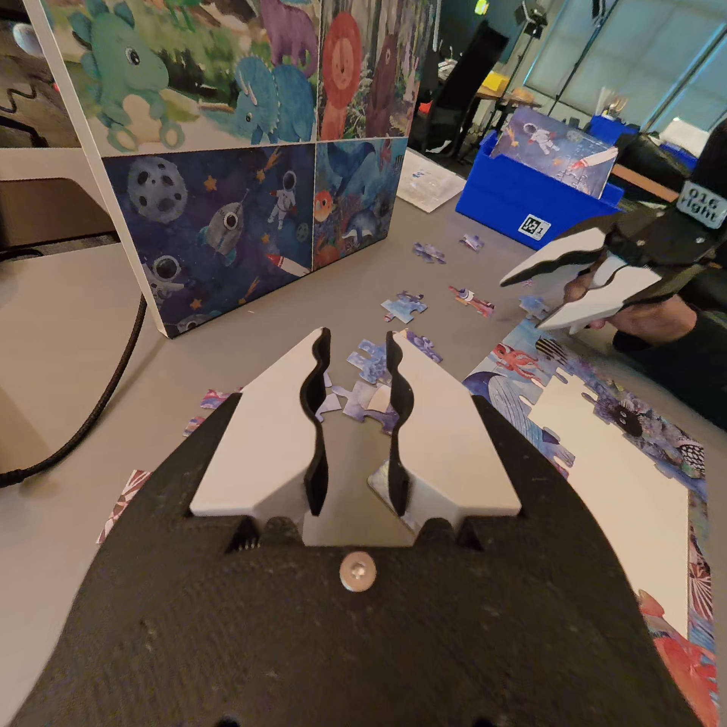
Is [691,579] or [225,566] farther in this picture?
[691,579]

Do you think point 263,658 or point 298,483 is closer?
point 263,658

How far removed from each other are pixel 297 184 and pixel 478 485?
0.836ft

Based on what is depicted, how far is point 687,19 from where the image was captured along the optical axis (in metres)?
4.285

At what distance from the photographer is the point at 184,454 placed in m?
0.075

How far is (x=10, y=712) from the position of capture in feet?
0.344

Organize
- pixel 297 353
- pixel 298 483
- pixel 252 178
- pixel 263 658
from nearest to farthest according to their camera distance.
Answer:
pixel 263 658, pixel 298 483, pixel 297 353, pixel 252 178

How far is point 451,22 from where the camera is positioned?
403.8 cm

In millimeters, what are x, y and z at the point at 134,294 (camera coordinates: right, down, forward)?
(-174, -53, 232)

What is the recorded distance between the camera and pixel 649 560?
21.2 cm

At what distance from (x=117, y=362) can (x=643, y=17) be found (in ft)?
25.919

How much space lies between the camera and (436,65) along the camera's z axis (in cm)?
37.4

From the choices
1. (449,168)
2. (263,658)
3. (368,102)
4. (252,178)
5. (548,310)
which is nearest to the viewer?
(263,658)

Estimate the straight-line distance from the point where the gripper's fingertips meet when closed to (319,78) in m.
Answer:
0.196

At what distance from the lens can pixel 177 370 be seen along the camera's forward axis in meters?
0.203

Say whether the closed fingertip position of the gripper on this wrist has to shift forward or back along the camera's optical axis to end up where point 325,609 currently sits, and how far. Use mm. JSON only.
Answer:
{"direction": "back", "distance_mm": 107}

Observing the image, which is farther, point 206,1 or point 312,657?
point 206,1

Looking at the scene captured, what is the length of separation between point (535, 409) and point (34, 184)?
0.498m

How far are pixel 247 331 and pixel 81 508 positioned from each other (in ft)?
0.463

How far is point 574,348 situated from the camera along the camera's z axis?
0.364 m

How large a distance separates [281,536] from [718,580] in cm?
33.6

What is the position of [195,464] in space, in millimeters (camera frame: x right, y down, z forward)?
(-40, 24, 72)

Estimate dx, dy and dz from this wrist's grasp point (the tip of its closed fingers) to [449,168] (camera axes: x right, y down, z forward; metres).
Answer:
(0.630, -1.414, 2.080)

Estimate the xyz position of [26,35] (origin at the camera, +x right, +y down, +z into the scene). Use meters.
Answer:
(-0.834, -0.812, 0.754)

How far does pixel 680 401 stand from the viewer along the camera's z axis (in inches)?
13.98

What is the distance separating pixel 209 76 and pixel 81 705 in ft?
0.762

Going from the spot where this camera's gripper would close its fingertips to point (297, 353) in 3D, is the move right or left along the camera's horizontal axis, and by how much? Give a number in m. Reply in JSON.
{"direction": "left", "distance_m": 0.025}
